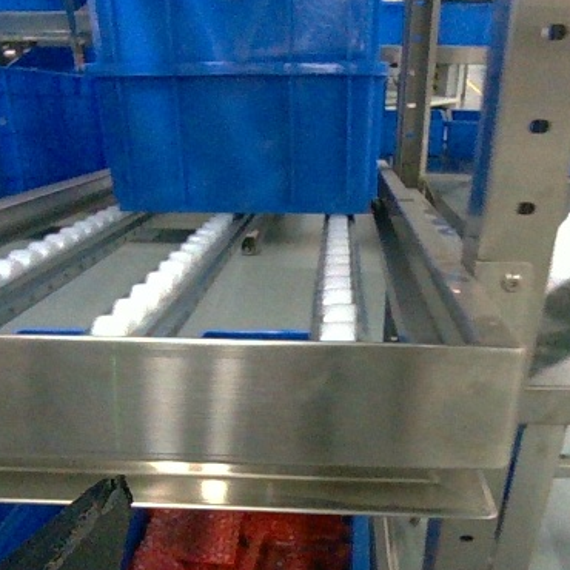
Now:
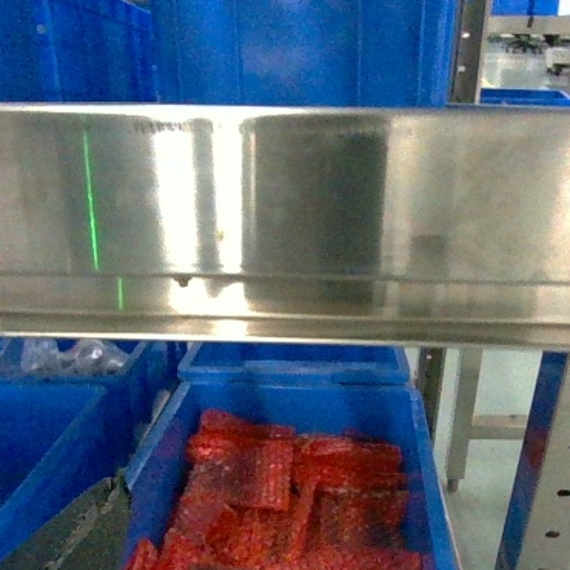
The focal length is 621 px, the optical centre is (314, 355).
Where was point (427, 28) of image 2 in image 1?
[355, 129]
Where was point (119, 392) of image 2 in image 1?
hidden
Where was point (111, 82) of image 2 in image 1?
[74, 153]
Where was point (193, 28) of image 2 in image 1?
[140, 127]
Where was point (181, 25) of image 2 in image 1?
[129, 124]
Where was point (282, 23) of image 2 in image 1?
[222, 124]
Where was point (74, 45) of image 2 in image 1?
[36, 131]
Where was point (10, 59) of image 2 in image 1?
out of view
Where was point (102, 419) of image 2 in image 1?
hidden
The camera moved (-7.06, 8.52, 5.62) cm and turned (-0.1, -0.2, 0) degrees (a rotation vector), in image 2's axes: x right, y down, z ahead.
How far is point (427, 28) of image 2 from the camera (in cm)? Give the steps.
Same point in image 1: (355, 129)
Lens distortion: small
Without the rotation = (355, 129) rotated by (0.1, 0.2, 0) degrees = (357, 128)
Shift in y = 128 - 28 = 100 px
Pixels from centre = 128 - 355 = -227 px
Depth = (focal length · move down - pixels from centre · move ahead) / shift = (621 · 8.52 - (-227) · 5.62) / 100 = (5290.92 - (-1275.74)) / 100 = 6566.66 / 100 = 65.7 cm
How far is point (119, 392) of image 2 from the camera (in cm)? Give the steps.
Same point in image 1: hidden, so can't triangulate
Depth ≈ 94.0 cm
